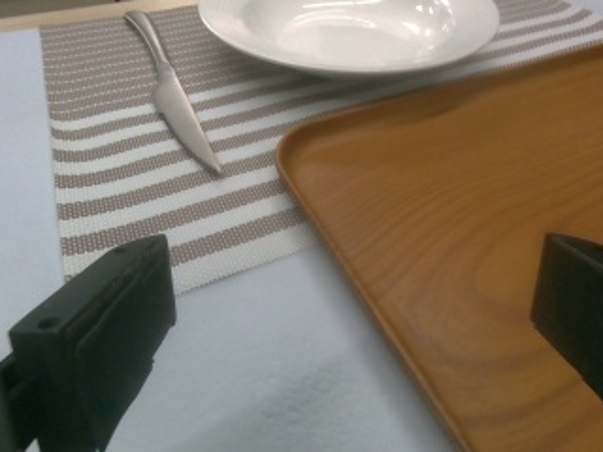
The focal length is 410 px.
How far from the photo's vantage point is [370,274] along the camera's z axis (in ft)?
0.564

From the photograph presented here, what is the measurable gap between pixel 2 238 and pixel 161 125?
0.101 meters

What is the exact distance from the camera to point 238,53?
0.308 m

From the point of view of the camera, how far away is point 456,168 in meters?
0.217

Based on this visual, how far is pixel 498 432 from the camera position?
0.132 m

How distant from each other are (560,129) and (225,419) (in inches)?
9.60

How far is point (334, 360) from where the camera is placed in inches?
6.02

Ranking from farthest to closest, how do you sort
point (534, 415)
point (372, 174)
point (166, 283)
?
point (372, 174) > point (534, 415) > point (166, 283)

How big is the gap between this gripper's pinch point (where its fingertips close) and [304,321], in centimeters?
6.0

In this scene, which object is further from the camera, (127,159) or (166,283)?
(127,159)

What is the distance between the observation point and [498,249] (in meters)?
0.180

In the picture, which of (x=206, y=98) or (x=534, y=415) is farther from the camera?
(x=206, y=98)

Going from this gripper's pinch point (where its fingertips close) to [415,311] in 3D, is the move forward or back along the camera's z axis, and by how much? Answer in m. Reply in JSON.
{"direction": "forward", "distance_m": 0.047}

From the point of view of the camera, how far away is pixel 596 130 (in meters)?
0.241

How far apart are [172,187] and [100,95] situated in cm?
10.9

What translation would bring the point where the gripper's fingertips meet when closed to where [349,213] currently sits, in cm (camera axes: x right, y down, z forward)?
(1.0, -1.3, 8.1)

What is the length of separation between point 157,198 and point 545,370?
184 millimetres

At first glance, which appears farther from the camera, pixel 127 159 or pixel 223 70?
pixel 223 70

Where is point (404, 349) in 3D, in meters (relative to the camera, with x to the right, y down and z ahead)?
(0.038, 0.046, 0.151)

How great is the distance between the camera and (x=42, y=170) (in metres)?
0.222

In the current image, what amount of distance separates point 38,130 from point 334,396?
0.745 ft

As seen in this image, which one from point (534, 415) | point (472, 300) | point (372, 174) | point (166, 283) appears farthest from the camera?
point (372, 174)

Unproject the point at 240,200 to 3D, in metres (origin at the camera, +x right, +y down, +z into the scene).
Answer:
(-0.030, -0.013, 0.204)

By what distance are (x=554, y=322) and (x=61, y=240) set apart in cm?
19.6

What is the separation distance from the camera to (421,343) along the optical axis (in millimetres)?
152

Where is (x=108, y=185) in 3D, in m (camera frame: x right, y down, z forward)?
(-0.099, -0.021, 0.213)

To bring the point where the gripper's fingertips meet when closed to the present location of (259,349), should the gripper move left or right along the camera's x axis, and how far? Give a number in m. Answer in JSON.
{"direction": "left", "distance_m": 0.029}
